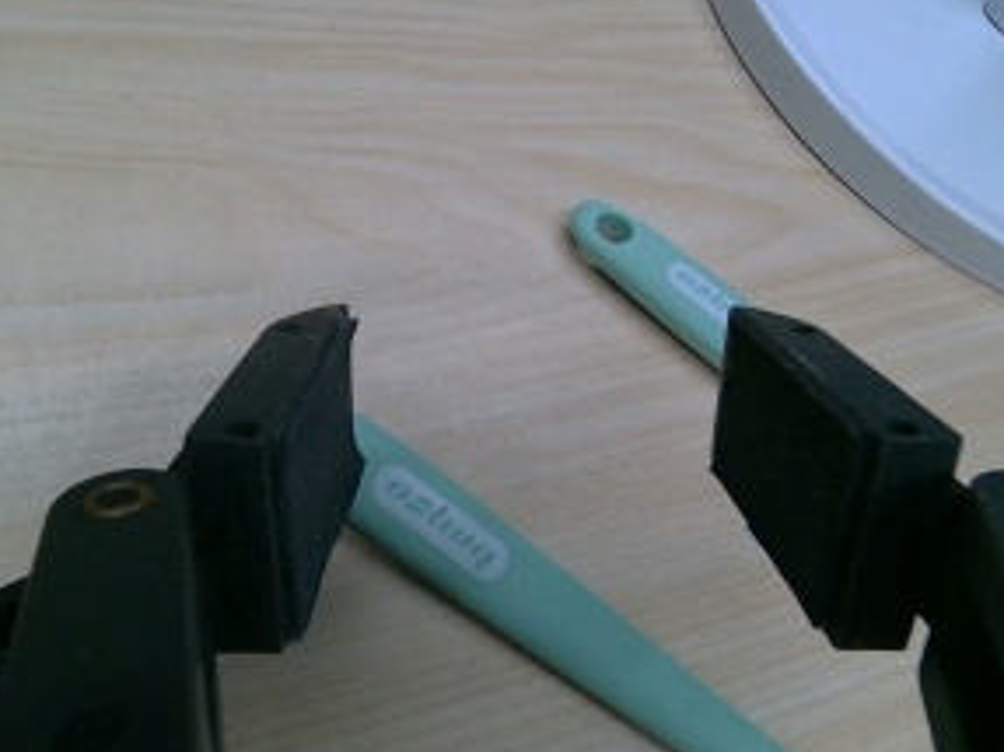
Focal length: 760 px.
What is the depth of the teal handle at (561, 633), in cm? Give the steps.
Real span: about 1.3 cm
Edge pixels: (541, 660), (590, 596)
Span in pixels = sqrt((590 - 541)^2 + (660 - 596)^2) = 81 px
Depth = focal length * real span / span in pixels = 760 * 1.3 / 81 = 12.2 cm
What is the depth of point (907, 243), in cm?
19.4
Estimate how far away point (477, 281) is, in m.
0.149
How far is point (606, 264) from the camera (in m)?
0.154
